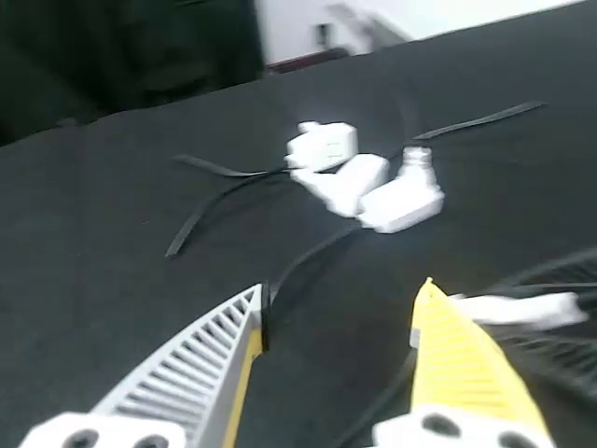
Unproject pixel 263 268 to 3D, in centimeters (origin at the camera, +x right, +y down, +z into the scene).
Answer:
(-1.7, 3.4, 29.8)

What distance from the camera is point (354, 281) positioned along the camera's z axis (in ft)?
0.934

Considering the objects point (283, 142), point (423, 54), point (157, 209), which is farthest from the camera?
point (423, 54)

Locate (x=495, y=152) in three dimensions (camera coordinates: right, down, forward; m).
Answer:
(0.173, -0.056, 0.354)

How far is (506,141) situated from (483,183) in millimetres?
58

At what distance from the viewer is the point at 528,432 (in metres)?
0.072

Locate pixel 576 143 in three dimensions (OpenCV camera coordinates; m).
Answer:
(0.239, -0.064, 0.353)

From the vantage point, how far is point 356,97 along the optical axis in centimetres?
42.2

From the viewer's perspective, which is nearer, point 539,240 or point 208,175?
point 539,240

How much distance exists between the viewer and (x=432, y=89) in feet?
1.376

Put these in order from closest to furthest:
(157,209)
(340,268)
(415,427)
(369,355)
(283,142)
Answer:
(415,427), (369,355), (340,268), (157,209), (283,142)

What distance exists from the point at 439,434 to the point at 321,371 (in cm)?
18.1

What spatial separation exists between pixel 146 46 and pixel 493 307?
0.469 m

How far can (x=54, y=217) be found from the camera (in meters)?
0.348

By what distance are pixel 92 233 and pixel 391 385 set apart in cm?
24.5

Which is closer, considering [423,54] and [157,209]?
[157,209]

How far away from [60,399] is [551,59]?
1.714ft

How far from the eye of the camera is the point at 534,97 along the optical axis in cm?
39.8

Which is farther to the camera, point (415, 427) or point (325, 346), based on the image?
point (325, 346)

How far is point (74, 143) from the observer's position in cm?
41.3

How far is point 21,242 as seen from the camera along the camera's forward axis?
0.334 m

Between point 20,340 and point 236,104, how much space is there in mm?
279

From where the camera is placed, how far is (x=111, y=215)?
0.345m
